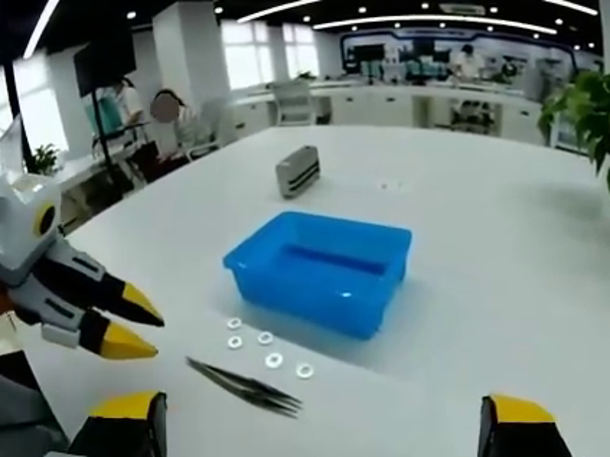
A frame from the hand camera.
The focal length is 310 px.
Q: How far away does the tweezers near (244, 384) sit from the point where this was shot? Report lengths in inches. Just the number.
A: 9.1
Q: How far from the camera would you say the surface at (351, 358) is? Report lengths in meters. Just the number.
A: 0.243
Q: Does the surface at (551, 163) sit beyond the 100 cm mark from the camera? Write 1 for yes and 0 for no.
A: 0
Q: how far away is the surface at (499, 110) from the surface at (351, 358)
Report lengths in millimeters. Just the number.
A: 2817
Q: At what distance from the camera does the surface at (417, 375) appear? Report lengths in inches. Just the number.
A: 8.5
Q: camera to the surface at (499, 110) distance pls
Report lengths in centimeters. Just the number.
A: 216.9
